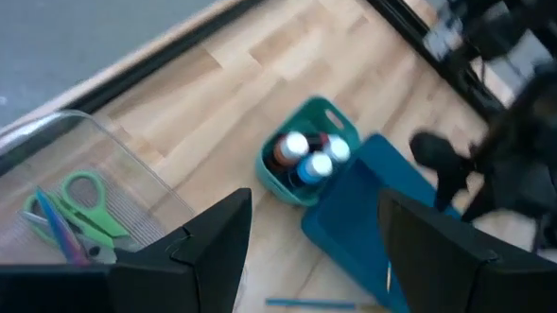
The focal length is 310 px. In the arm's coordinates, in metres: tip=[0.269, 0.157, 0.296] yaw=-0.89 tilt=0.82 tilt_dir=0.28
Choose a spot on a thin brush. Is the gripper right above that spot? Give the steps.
Thin brush: at (65, 238)
Where the gripper would land: (201, 249)
Error right in the picture ≈ -0.140 m
Error up in the picture ≈ 0.007 m
Picture right, in the arm's axes = (cos(yaw), sin(yaw)) = (cos(-0.89), sin(-0.89)) = (0.629, -0.777)
Picture up, in the arm's axes = (-sin(yaw), cos(yaw)) = (0.777, 0.629)
Move = error right × picture right + error up × picture up = -0.140 × (0.629, -0.777) + 0.007 × (0.777, 0.629) = (-0.083, 0.113) m
Target = tip + move = (0.269, 0.157) + (-0.083, 0.113) = (0.186, 0.270) m
Distance to move = √((-0.083)² + 0.113²) = 0.140 m
Lined up (within 0.02 m)? 0.140 ≥ 0.02, so no
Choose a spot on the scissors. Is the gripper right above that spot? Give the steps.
Scissors: at (91, 219)
Where the gripper would land: (201, 249)
Error right in the picture ≈ -0.122 m
Error up in the picture ≈ 0.027 m
Picture right, in the arm's axes = (cos(yaw), sin(yaw)) = (cos(-0.89), sin(-0.89)) = (0.629, -0.777)
Picture up, in the arm's axes = (-sin(yaw), cos(yaw)) = (0.777, 0.629)
Move = error right × picture right + error up × picture up = -0.122 × (0.629, -0.777) + 0.027 × (0.777, 0.629) = (-0.056, 0.112) m
Target = tip + move = (0.269, 0.157) + (-0.056, 0.112) = (0.213, 0.269) m
Distance to move = √((-0.056)² + 0.112²) = 0.125 m
Lined up (within 0.02 m)? 0.125 ≥ 0.02, so no
